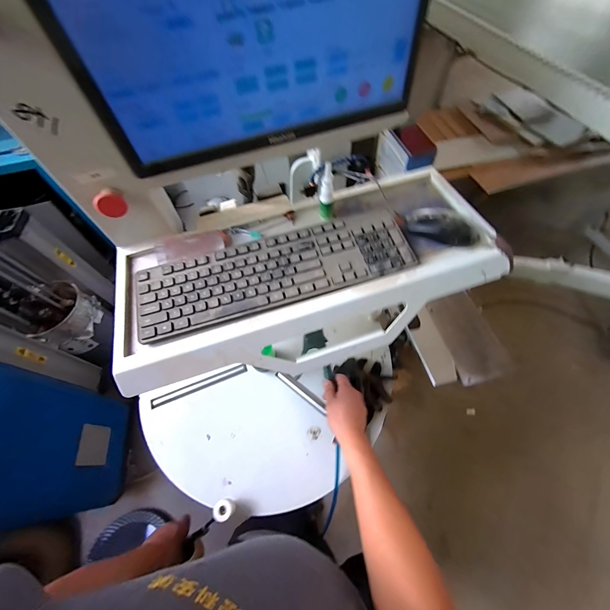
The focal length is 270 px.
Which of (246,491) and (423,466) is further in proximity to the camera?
(423,466)

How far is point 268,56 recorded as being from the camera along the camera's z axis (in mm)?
338

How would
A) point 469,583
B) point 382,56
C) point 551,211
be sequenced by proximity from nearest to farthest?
point 382,56 → point 469,583 → point 551,211

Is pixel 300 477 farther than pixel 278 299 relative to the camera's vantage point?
Yes

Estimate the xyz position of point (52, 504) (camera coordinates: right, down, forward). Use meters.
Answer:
(-0.879, 0.695, 0.954)

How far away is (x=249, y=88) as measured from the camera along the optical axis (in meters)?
0.357

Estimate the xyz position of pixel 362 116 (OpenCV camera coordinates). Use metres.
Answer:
(0.094, -0.308, 0.448)

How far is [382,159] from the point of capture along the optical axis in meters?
0.846

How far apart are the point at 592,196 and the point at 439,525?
1944mm

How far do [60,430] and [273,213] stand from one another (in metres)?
1.102

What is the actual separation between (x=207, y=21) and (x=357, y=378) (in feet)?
2.091

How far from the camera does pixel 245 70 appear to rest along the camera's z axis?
0.340m

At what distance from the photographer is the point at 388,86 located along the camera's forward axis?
41.7 cm

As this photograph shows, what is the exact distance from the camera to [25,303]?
1180 millimetres

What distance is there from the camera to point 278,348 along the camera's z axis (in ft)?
1.341

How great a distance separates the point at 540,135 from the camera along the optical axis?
2.023 m

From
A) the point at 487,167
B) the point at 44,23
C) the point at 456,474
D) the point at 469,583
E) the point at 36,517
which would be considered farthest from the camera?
the point at 487,167

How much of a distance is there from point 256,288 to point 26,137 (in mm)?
323

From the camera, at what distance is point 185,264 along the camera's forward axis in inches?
17.36

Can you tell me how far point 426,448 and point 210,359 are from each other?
4.275ft

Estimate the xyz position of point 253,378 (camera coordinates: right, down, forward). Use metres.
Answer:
(-0.135, 0.191, 0.717)

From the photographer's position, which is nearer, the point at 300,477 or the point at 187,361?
the point at 187,361

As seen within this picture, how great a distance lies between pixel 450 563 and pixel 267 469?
45.43 inches
